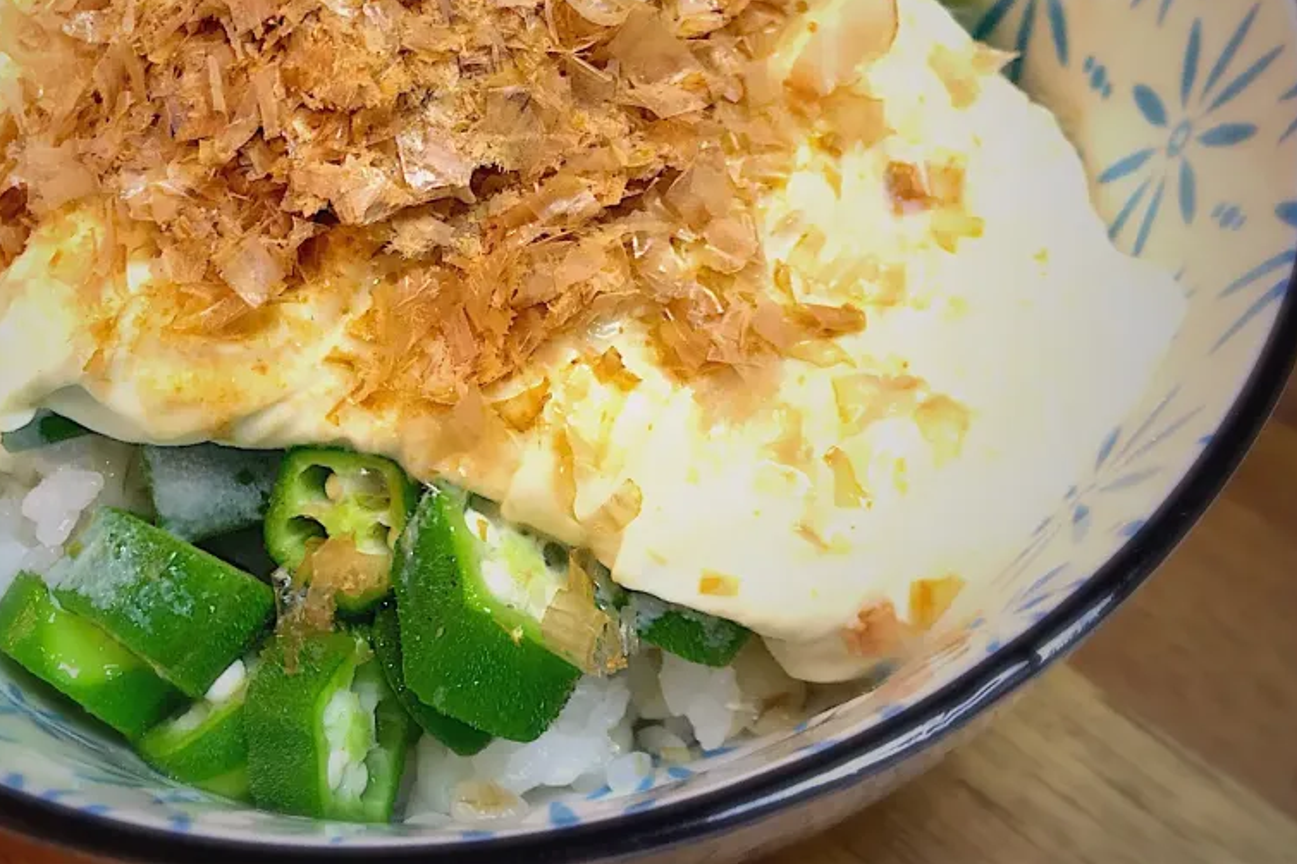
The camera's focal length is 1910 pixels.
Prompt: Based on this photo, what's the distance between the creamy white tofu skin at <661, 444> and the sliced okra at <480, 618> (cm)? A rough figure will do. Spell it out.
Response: two centimetres

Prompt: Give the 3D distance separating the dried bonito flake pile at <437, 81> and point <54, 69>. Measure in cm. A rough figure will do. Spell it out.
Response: four centimetres

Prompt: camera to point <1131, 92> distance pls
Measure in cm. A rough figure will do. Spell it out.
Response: seventeen centimetres

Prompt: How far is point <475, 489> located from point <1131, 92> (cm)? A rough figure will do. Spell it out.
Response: seven centimetres

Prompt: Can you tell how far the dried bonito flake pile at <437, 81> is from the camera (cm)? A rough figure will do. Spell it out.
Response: sixteen centimetres

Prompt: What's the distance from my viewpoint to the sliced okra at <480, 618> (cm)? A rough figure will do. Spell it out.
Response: fifteen centimetres

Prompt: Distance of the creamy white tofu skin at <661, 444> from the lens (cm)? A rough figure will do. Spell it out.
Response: fifteen centimetres

